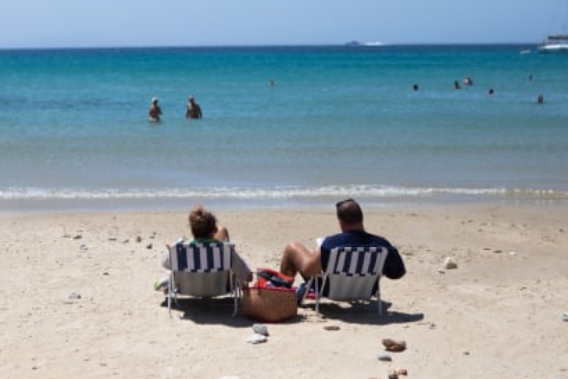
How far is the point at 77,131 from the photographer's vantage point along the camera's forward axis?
2730 cm

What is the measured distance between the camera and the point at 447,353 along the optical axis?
6852 millimetres

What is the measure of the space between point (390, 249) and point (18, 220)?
7084 millimetres

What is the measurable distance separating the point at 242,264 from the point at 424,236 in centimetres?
437

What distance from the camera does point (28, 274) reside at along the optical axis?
9.44 m

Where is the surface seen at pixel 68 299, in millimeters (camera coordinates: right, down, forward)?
(-1898, 966, 8439)

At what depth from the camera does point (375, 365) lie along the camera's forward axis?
259 inches

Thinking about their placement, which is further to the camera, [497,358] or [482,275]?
[482,275]

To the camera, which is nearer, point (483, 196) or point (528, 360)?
point (528, 360)

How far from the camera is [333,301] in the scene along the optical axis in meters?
8.62

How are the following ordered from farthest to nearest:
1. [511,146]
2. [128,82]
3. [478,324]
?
[128,82]
[511,146]
[478,324]

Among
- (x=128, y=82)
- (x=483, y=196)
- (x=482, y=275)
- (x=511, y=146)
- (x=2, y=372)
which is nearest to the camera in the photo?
(x=2, y=372)

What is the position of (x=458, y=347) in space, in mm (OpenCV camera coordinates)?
(1301, 1177, 6984)

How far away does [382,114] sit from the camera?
3311cm

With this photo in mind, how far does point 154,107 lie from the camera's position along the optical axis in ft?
98.1

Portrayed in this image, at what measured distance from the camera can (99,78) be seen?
68.2m

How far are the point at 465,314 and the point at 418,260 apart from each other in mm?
2339

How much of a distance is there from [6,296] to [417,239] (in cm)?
516

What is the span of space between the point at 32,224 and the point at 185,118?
62.7 feet

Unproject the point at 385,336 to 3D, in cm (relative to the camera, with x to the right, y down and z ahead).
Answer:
(79, 115, 734)

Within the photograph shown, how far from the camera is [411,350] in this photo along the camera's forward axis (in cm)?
692

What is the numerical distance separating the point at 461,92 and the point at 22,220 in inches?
1420
